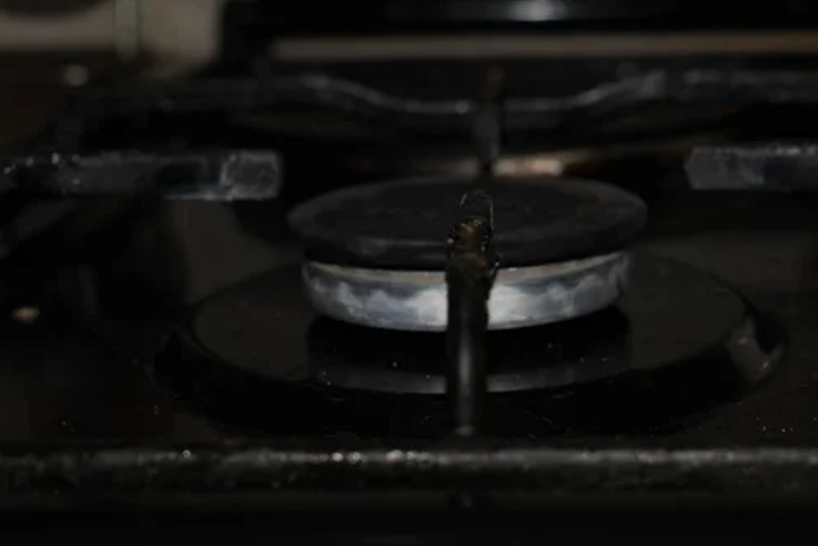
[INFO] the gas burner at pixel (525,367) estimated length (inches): 5.0
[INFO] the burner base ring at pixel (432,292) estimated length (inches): 2.5
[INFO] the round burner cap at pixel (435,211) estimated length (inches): 2.9
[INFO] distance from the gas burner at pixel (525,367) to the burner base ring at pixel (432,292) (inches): 0.9
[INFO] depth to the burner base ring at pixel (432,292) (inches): 14.4
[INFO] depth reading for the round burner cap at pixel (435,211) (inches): 15.5
